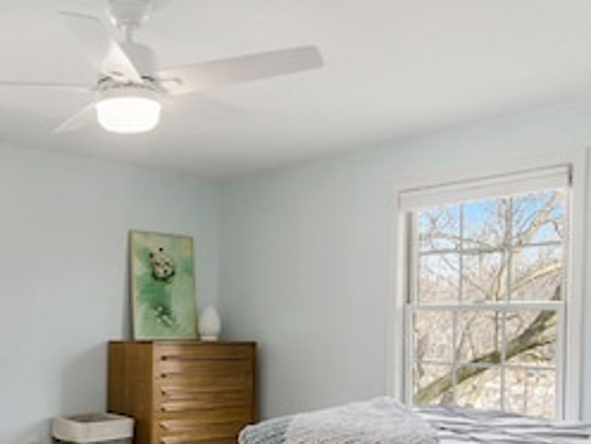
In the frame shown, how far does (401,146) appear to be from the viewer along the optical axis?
4.67 metres

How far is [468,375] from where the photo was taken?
14.4ft

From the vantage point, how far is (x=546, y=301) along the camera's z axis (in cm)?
413

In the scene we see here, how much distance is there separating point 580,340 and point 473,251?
779 millimetres

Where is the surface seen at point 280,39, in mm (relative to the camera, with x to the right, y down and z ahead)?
(-90, -694, 3003)

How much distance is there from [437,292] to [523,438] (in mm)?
1669

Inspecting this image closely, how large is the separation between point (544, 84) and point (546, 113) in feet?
1.34

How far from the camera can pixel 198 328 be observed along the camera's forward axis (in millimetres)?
5180

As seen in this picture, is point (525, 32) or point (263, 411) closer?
point (525, 32)

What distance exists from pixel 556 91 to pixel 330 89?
1.07 metres

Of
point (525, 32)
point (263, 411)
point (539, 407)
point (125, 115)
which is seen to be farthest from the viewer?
point (263, 411)

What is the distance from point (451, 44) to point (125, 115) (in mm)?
1369

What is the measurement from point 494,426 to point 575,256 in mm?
1176

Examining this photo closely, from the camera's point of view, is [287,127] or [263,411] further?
[263,411]

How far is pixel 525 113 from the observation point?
424cm

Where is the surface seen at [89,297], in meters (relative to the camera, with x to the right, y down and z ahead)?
(-1.36, 0.49, 4.59)

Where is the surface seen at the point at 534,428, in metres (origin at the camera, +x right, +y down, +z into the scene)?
(0.96, 0.87, 3.20)

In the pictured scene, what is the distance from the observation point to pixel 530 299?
4207 millimetres

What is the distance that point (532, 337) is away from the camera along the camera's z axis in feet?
13.7

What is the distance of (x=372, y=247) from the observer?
4.69m

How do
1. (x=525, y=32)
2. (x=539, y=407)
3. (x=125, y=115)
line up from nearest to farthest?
1. (x=125, y=115)
2. (x=525, y=32)
3. (x=539, y=407)

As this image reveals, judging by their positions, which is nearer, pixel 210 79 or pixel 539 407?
pixel 210 79

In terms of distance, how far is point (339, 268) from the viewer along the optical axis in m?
4.83
